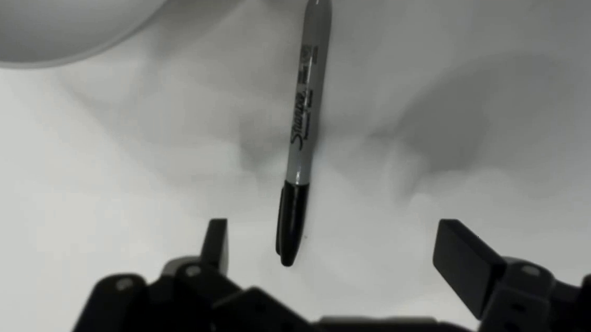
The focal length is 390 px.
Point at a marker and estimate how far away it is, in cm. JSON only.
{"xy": [304, 116], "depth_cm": 18.4}
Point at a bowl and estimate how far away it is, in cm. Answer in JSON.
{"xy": [34, 53], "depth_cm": 14.5}
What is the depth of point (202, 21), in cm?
18.3
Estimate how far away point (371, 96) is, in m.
0.181
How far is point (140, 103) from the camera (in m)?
0.204
